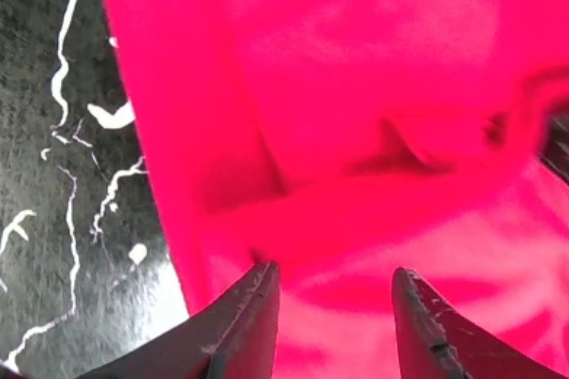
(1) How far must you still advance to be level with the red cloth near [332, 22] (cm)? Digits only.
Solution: 9.2
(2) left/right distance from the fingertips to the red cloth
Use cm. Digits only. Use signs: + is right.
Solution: -0.2
